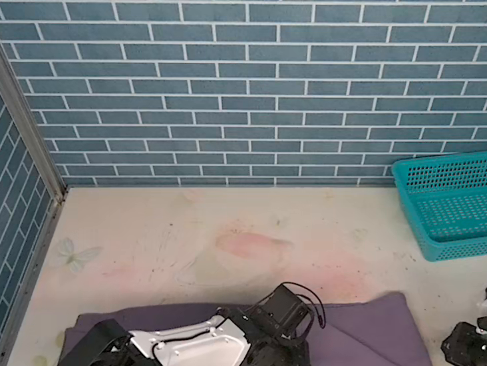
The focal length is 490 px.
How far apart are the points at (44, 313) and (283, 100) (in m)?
0.68
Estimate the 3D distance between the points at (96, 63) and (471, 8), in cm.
74.2
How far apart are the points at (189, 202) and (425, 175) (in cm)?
57.8
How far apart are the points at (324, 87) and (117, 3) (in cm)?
43.9
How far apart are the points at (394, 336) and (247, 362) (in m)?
0.38
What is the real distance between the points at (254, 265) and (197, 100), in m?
0.38
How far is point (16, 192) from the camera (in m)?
1.10
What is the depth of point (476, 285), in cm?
106.2
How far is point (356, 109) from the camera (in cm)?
109.4
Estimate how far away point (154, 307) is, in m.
1.02
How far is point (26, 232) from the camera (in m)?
1.13
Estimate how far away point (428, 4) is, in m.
0.92
